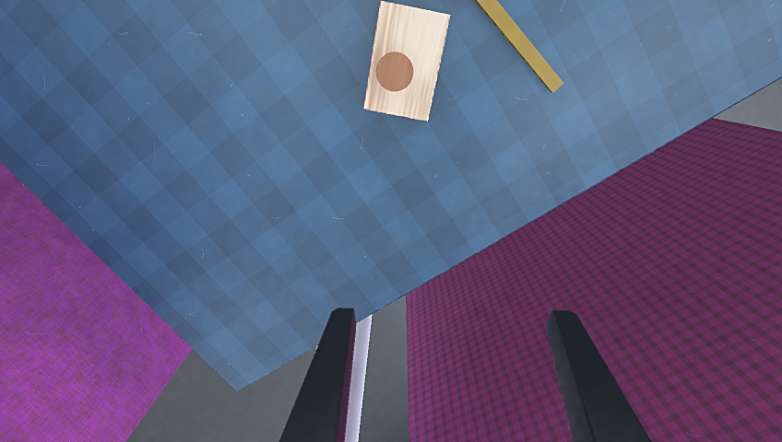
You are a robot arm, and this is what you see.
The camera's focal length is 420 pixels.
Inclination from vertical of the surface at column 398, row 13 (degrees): 90°
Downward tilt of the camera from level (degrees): 69°
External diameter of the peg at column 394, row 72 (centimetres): 2.1 centimetres
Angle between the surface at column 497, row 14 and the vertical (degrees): 89°
